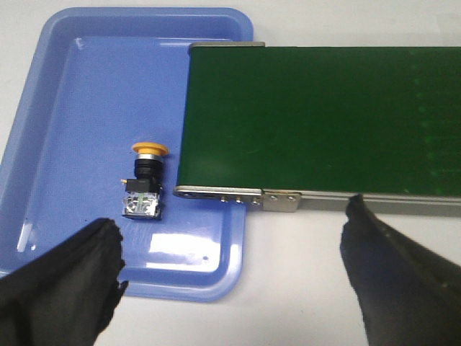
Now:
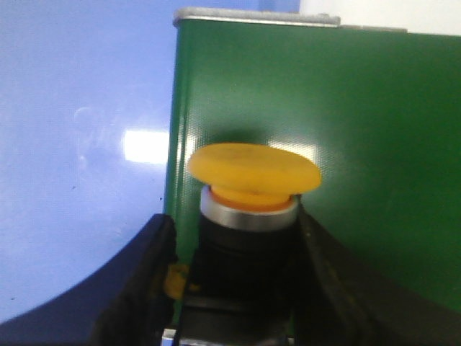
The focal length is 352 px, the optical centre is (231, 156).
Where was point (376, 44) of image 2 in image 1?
[282, 54]
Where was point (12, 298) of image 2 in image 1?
[83, 217]
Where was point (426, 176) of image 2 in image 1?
[311, 107]
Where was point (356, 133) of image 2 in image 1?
[275, 90]
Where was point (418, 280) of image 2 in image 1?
[312, 156]
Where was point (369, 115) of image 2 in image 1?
[281, 82]
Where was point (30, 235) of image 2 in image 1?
[100, 178]
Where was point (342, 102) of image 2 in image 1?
[268, 78]
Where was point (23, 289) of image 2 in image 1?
[90, 210]
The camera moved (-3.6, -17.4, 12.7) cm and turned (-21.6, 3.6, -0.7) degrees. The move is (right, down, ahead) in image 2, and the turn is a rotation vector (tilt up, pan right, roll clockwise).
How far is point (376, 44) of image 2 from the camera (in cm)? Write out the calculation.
Same point in image 1: (282, 54)
Lens distortion: small
With the camera's turn undone = (282, 54) rotated by (21.6, -3.6, 0.7) degrees = (270, -114)
Parallax in y = -114 - 44 = -158 px
Pixels from centre = -114 - 156 = -270 px
Depth = (focal length * move down - pixels from centre * move ahead) / parallax = (352 * (-17.4) - (-270) * 12.7) / (-158) = (-6124.8 - (-3429)) / (-158) = -2695.8 / (-158) = 17.1 cm
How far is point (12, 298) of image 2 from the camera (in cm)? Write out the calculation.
Same point in image 1: (83, 217)
Lens distortion: small
With the camera's turn undone = (83, 217) rotated by (21.6, -3.6, 0.7) degrees = (55, 80)
Parallax in y = 80 - 298 = -218 px
Pixels from centre = 80 - 156 = -76 px
Depth = (focal length * move down - pixels from centre * move ahead) / parallax = (352 * (-17.4) - (-76) * 12.7) / (-218) = (-6124.8 - (-965.2)) / (-218) = -5159.6 / (-218) = 23.7 cm
